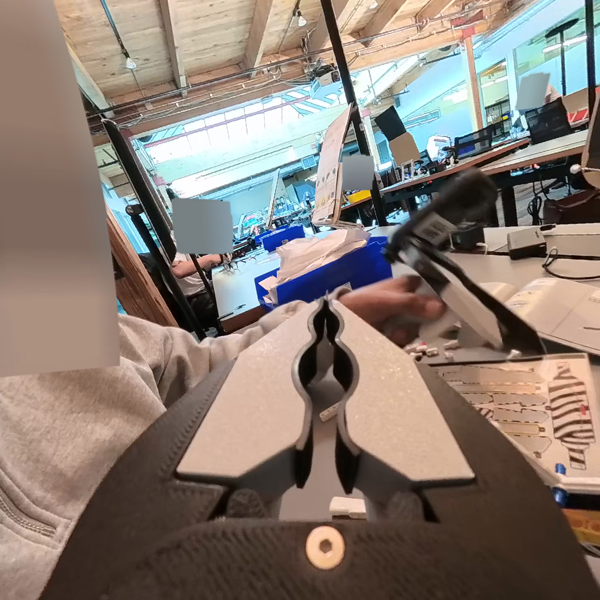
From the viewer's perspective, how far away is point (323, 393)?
407mm

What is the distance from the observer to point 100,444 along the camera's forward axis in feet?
0.877

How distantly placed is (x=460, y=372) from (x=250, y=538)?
1.150 ft

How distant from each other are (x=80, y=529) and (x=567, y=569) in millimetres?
82

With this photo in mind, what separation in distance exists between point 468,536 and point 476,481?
0.038ft

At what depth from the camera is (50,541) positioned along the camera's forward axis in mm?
198

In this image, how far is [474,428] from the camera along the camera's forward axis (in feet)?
0.223

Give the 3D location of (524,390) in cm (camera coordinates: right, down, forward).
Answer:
(21.9, 9.0, 27.7)

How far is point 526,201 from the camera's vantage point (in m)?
3.897

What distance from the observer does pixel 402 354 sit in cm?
9.4

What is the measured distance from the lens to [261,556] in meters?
0.045

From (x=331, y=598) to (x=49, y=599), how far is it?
43mm

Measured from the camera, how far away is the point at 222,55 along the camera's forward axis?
5521 mm

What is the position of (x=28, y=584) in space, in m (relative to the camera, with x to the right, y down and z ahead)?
(-0.148, 0.160, 0.174)

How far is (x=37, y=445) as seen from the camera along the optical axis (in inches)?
9.41

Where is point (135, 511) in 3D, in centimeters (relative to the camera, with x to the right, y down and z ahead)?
(-3.0, 4.0, 5.7)
